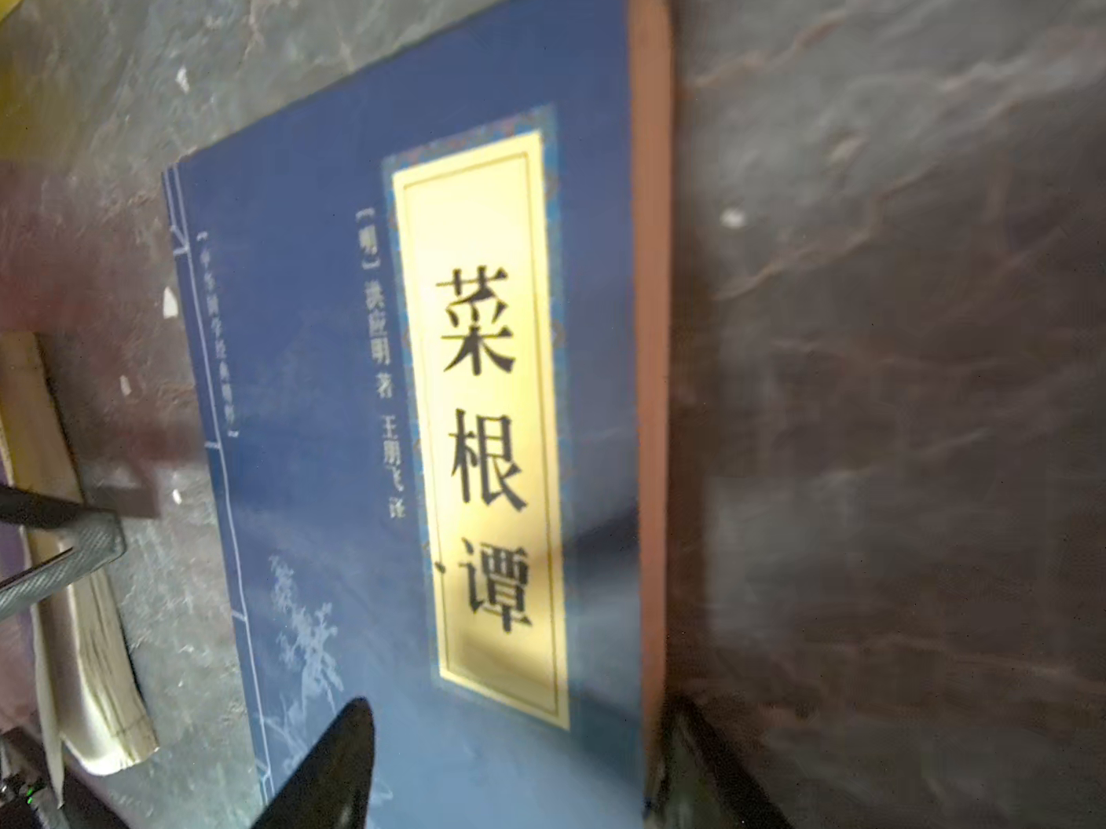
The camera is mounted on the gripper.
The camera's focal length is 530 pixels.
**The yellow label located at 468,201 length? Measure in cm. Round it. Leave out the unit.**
9

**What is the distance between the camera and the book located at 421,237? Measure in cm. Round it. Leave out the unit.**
9

